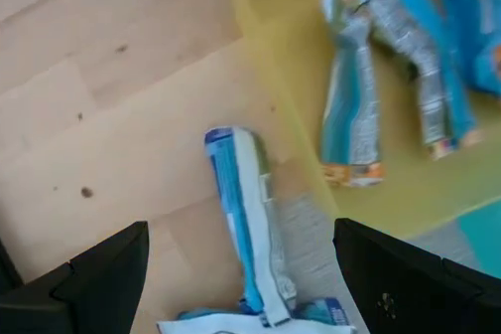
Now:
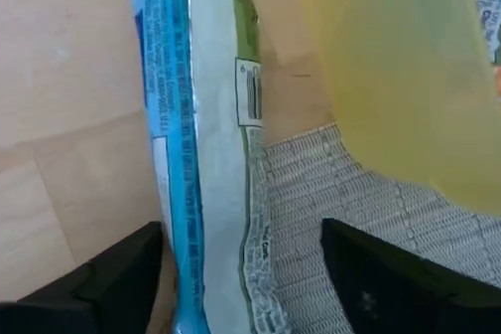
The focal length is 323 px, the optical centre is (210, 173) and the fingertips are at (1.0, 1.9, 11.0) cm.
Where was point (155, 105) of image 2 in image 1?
[225, 199]
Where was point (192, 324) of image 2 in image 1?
[252, 290]
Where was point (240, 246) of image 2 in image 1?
[269, 256]
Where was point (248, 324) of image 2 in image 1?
[275, 289]
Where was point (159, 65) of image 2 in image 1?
[225, 180]
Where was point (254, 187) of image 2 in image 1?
[273, 227]
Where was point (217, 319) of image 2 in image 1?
[262, 288]
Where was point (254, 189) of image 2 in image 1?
[273, 228]
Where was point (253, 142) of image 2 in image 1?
[269, 208]
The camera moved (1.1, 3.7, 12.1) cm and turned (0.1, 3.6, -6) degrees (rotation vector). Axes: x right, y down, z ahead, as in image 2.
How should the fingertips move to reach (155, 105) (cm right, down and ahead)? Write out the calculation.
Same point in image 1: (225, 199)
Lens distortion: small
With the camera's turn undone = (225, 199) rotated by (-0.1, -3.6, 6) degrees = (202, 200)
Parallax in y = 200 - 105 = 95 px
Pixels from centre = 200 - 173 = 27 px
Depth = (focal length * move down - pixels from centre * move ahead) / parallax = (323 * 3.7 - 27 * 12.1) / 95 = (1195.1 - 326.7) / 95 = 868.4 / 95 = 9.1 cm
Right of the camera = (x - centre x) * depth / focal length = (155 - 210) * 9.1 / 323 = -1.5 cm
Down from the camera = (y - centre y) * depth / focal length = (105 - 173) * 9.1 / 323 = -1.9 cm
Offset = (right, down, depth) - fingertips = (-1.5, -1.9, 9.1) - (1.0, 1.9, 11.0) = (-2.5, -3.8, -1.9) cm
Between the fingers? no
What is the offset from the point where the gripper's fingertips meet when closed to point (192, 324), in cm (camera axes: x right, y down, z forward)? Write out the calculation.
Same point in image 1: (252, 290)
Lens distortion: small, but the shift is too small to rely on once the turn is undone
Depth by eye ~ 9.0 cm
Right of the camera = (x - centre x) * depth / focal length = (192 - 210) * 9.0 / 323 = -0.5 cm
Down from the camera = (y - centre y) * depth / focal length = (324 - 173) * 9.0 / 323 = 4.2 cm
Offset = (right, down, depth) - fingertips = (-0.5, 4.2, 9.0) - (1.0, 1.9, 11.0) = (-1.5, 2.3, -2.0) cm
Between the fingers? maybe
